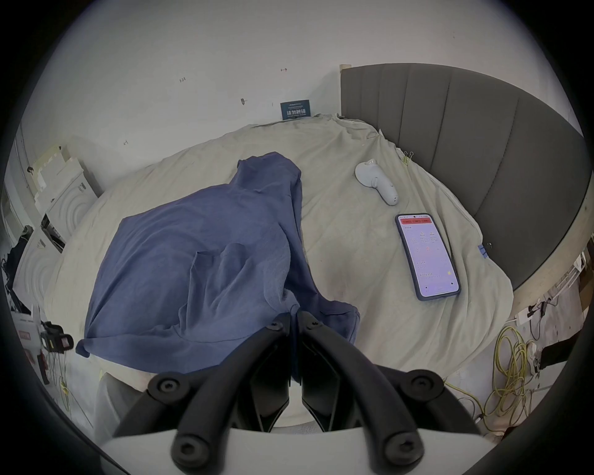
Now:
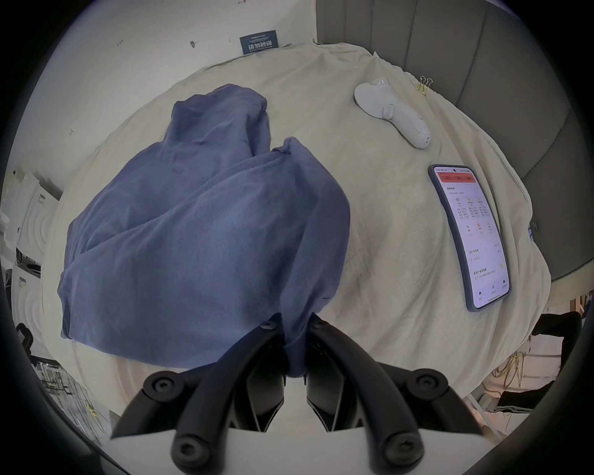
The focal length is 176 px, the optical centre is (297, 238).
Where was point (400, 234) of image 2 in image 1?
[367, 251]
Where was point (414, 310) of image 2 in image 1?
[373, 290]
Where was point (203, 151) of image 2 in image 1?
[261, 198]
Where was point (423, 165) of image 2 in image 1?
[391, 215]
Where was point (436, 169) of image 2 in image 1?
[400, 217]
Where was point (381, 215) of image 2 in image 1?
[357, 241]
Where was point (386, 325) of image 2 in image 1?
[355, 296]
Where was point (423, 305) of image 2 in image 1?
[379, 289]
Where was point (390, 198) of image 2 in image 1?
[364, 233]
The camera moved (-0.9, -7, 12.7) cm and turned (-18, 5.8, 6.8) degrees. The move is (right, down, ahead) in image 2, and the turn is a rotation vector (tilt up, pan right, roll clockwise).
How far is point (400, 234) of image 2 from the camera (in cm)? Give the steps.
In image 1: (367, 251)
Lens distortion: too large to triangulate
Estimated depth ≈ 13.5 cm
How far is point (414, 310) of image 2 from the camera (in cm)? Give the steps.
In image 1: (373, 290)
Lens distortion: too large to triangulate
Estimated depth ≈ 11.4 cm
